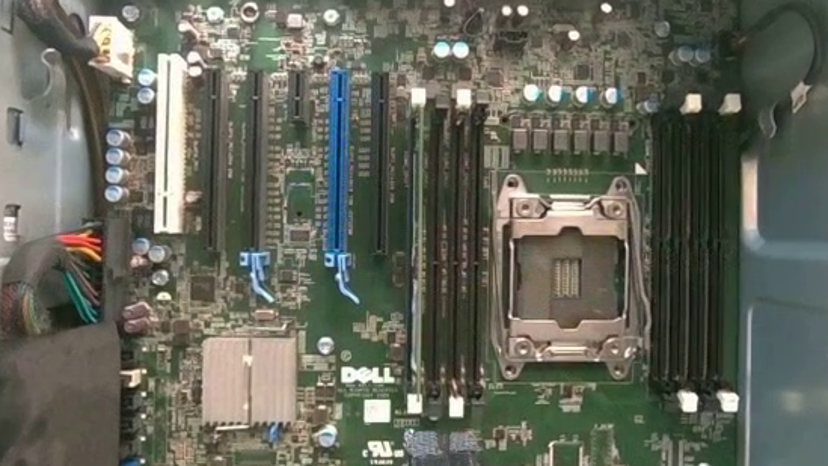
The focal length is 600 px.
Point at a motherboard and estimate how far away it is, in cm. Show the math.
Position in the image: (388, 196)
Edge pixels: (133, 248), (662, 248)
Apparent span = 662 − 133 = 529 px
Physical span ≈ 26.7 cm
Depth = focal length × physical span ÷ apparent span = 600 × 26.7 ÷ 529 = 30.3 cm
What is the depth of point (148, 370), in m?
0.297
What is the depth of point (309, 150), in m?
0.302
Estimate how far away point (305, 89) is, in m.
0.296
